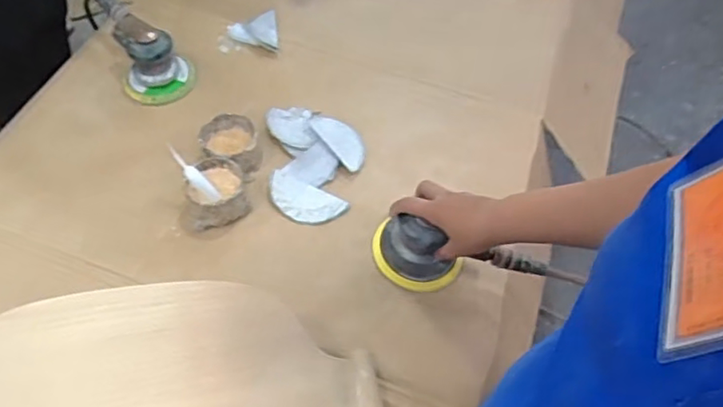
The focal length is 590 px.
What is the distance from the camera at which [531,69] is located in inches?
40.52

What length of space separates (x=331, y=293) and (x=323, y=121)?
0.874ft

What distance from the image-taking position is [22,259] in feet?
2.421

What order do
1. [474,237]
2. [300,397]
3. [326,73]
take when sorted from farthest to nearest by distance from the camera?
1. [326,73]
2. [474,237]
3. [300,397]

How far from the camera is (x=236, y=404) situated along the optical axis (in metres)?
0.560

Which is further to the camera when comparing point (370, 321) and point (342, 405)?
point (370, 321)

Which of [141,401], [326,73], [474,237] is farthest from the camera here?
[326,73]

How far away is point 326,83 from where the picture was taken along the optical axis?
3.093 ft

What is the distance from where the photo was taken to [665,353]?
0.841ft

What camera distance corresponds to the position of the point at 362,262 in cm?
79.5

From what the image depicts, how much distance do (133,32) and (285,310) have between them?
0.549 meters

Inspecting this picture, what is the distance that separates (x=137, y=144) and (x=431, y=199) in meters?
0.450

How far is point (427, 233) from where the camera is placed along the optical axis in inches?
28.00

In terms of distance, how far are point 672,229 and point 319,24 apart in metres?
0.819

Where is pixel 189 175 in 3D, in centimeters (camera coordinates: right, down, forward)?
(-22.9, -3.7, 77.3)

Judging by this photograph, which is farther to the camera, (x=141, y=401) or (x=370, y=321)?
(x=370, y=321)

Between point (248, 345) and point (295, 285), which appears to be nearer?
point (248, 345)

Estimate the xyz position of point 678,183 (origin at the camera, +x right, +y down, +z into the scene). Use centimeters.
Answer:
(15.5, -1.0, 30.9)

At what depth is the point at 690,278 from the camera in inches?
10.59

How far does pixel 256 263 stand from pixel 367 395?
0.223 metres

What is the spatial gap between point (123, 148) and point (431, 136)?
460 mm

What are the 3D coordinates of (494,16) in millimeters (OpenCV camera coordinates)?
(235, -333, 1084)

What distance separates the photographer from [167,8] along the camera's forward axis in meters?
1.041
